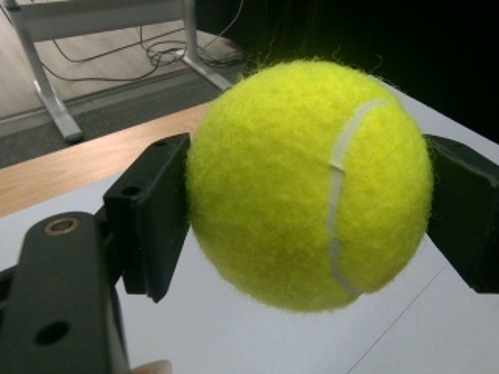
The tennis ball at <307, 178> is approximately 6.7 centimeters in width.
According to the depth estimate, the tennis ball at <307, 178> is 7.8 centimeters from the camera.
